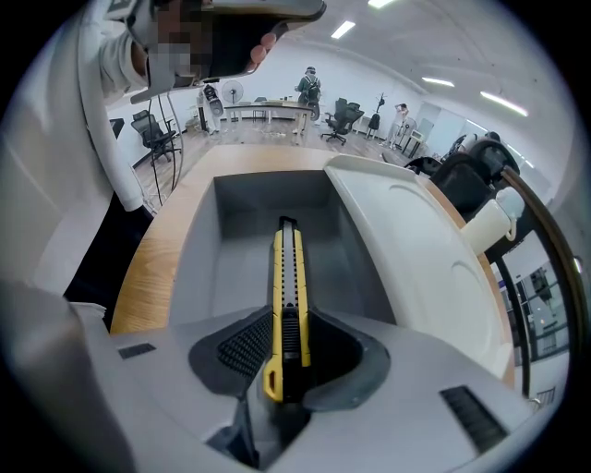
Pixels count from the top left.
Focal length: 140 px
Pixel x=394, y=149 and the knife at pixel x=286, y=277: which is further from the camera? pixel x=394, y=149
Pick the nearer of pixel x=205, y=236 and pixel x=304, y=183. pixel x=205, y=236
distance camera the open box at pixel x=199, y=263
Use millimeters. about 98mm
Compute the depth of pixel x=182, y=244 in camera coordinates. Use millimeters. about 143mm
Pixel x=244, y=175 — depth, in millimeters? about 130mm
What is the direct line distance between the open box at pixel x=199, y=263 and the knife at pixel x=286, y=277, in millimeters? about 72mm
